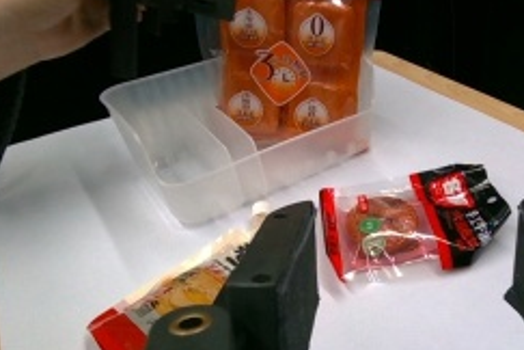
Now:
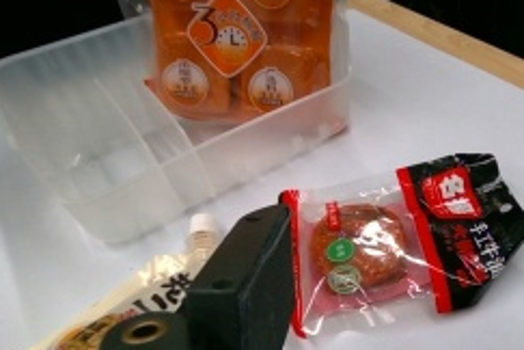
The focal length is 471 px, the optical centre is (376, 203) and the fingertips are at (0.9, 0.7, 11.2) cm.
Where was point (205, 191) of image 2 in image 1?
[260, 188]
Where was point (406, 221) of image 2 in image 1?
[418, 208]
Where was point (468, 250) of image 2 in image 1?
[464, 227]
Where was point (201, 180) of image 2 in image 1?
[258, 179]
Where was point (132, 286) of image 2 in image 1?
[209, 251]
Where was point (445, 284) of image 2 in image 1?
[448, 250]
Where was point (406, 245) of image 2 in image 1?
[418, 223]
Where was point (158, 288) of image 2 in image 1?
[230, 252]
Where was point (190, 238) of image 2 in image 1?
[253, 219]
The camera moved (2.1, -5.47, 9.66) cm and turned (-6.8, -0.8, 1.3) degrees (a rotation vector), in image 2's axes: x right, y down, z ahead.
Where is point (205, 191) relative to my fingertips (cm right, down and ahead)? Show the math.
Match in image 1: (260, 188)
Lens distortion: small
Corrected for the turn = (260, 188) rotated by (6.8, 0.8, -1.3) degrees = (265, 134)
Parallax in x = 265 - 205 = 60 px
Pixels from centre = 265 - 376 = -111 px
Depth = (focal length * move right - pixels from centre * move ahead) / parallax = (471 * 2.1 - (-111) * 9.66) / 60 = (989.1 - (-1072.26)) / 60 = 2061.36 / 60 = 34.4 cm
Right of the camera = (x - centre x) * depth / focal length = (205 - 376) * 34.4 / 471 = -12.5 cm
Down from the camera = (y - centre y) * depth / focal length = (191 - 203) * 34.4 / 471 = -0.9 cm
From the fingertips = (right, down, depth) - fingertips = (-12.5, -0.9, 34.4) - (0.9, 0.7, 11.2) = (-13.4, -1.6, 23.2) cm
Between the fingers? no
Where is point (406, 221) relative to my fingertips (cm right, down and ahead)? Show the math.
Match in image 1: (418, 208)
Lens distortion: small
Corrected for the turn = (418, 208) rotated by (6.8, 0.8, -1.3) degrees = (424, 151)
Parallax in y = 151 - 221 = -70 px
Pixels from centre = 151 - 203 = -52 px
Depth = (focal length * move down - pixels from centre * move ahead) / parallax = (471 * (-5.47) - (-52) * 9.66) / (-70) = (-2576.37 - (-502.32)) / (-70) = -2074.05 / (-70) = 29.6 cm
Right of the camera = (x - centre x) * depth / focal length = (406 - 376) * 29.6 / 471 = 1.9 cm
Down from the camera = (y - centre y) * depth / focal length = (221 - 203) * 29.6 / 471 = 1.1 cm
From the fingertips = (right, down, depth) - fingertips = (1.9, 1.1, 29.6) - (0.9, 0.7, 11.2) = (1.0, 0.4, 18.4) cm
Between the fingers? no
